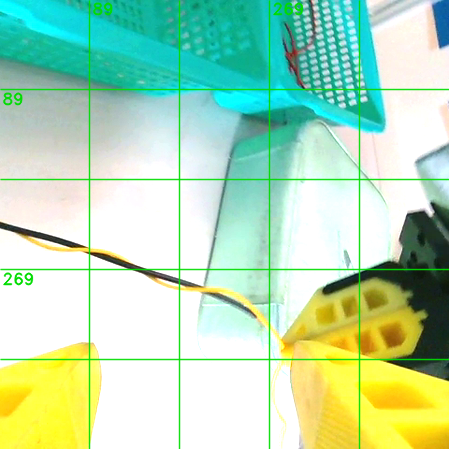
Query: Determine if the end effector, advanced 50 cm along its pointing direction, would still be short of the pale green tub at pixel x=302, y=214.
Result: no
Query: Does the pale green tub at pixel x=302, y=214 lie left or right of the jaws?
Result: right
